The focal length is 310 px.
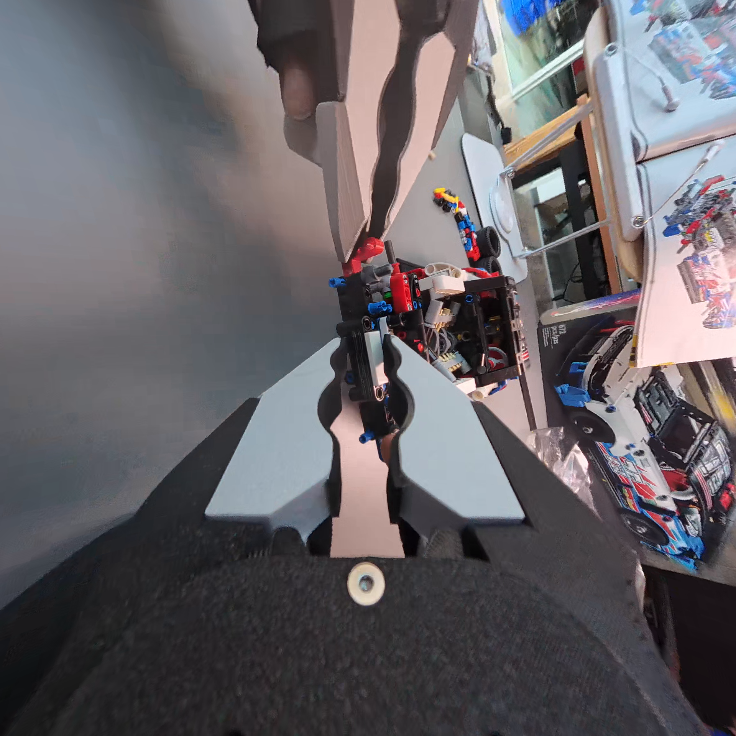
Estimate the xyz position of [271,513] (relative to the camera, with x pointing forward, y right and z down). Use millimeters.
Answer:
(64, -20, 30)

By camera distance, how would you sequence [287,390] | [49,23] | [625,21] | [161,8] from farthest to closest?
[625,21] → [161,8] → [49,23] → [287,390]

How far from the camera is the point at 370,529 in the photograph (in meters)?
0.226

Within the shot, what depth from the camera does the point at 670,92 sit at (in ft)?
1.059

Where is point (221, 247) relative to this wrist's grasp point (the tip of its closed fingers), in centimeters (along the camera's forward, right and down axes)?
(2.1, -8.2, -5.3)

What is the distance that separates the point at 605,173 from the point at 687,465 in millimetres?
400

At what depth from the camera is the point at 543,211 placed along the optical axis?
347.7 cm

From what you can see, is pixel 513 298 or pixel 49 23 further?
pixel 513 298

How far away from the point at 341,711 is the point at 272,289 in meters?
0.189

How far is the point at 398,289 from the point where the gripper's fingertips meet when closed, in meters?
0.034

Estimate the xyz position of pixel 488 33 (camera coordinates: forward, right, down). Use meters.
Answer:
(0.496, 0.193, -0.538)

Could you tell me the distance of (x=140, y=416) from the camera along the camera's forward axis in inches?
5.44

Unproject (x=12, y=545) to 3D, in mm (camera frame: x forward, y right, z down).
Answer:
(108, -124, 62)

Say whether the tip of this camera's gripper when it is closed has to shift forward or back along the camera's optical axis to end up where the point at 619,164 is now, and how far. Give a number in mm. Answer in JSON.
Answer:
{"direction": "forward", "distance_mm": 198}

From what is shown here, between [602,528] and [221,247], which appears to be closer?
[602,528]

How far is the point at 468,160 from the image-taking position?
17.00 inches

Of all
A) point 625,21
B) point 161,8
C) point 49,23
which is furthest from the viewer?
point 625,21

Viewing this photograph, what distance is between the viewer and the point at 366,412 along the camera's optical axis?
158mm

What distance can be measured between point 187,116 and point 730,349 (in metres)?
0.603

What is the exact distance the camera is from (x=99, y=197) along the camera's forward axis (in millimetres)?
137

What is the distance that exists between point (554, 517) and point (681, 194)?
0.453 m

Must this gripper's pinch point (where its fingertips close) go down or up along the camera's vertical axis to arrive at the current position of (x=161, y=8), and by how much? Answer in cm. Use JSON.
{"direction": "up", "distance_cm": 17.7}

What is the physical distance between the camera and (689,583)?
0.760 metres

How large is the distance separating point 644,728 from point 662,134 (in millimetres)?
501

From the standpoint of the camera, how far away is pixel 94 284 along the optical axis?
0.434 ft

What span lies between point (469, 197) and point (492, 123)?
230 mm

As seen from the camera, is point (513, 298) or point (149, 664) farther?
point (513, 298)
